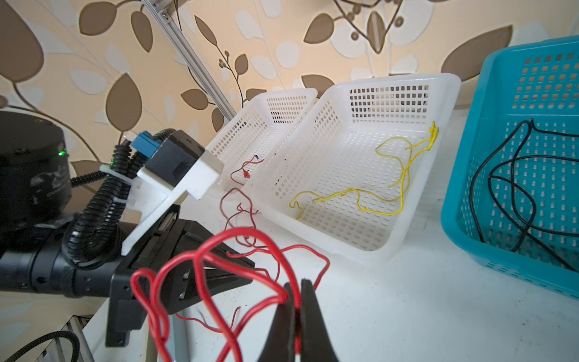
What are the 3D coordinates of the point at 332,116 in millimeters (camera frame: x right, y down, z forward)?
(106, -148, 492)

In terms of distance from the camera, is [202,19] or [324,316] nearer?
[324,316]

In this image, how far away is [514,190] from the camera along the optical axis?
283 mm

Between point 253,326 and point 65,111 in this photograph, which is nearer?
point 253,326

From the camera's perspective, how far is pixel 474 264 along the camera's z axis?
25.9 centimetres

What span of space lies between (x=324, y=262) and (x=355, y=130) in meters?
0.31

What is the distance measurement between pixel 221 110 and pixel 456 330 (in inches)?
34.46

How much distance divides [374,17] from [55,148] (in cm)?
50.6

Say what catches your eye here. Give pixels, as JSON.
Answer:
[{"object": "red cable", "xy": [219, 261]}, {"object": "black cable", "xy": [510, 188]}, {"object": "yellow cable", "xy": [402, 189]}]

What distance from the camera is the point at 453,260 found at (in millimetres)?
272

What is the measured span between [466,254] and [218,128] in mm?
833

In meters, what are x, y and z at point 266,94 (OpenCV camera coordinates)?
(-0.069, -0.257, 0.643)

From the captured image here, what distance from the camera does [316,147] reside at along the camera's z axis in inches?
18.43

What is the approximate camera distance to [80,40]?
20.45 inches

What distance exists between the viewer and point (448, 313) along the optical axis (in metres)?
0.24

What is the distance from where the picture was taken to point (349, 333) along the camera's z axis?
0.912ft

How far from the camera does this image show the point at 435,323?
24.5 cm

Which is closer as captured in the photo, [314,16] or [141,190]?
[141,190]
